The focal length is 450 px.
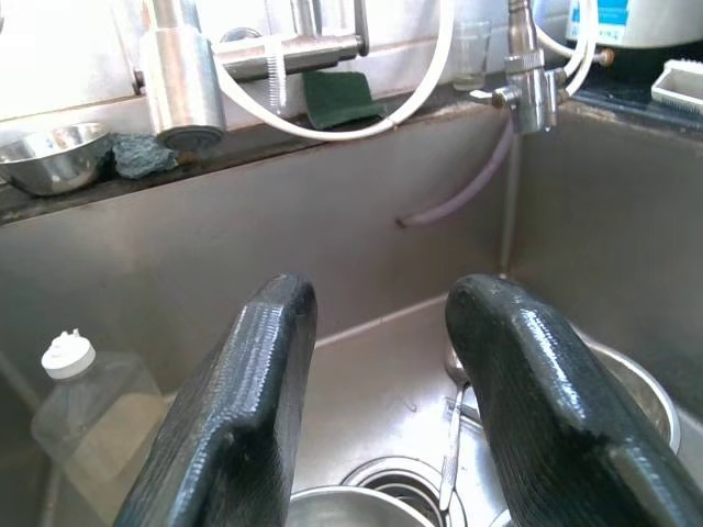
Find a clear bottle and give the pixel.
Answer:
(93, 401)

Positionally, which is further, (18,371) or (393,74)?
(393,74)

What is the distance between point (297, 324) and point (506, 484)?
4.5 centimetres

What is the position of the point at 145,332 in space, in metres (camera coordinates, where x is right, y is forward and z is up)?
(-0.183, 0.383, -0.065)

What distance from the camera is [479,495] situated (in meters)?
0.330

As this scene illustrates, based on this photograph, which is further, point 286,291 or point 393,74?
point 393,74

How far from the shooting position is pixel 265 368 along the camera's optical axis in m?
0.062

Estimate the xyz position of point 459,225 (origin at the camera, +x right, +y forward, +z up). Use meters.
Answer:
(0.114, 0.470, 0.036)

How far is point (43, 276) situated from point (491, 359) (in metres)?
0.362

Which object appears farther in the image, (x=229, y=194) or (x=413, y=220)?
(x=413, y=220)

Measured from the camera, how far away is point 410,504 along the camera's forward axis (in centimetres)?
33.0

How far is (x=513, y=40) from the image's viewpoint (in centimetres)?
27.6

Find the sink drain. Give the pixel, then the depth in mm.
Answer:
(385, 482), 349 mm

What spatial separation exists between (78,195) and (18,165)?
0.130 ft

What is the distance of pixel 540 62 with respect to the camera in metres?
0.279

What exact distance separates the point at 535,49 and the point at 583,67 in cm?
6.7

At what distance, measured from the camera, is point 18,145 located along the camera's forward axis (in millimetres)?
330

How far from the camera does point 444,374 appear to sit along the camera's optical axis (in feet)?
1.404

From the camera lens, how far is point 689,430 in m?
0.349
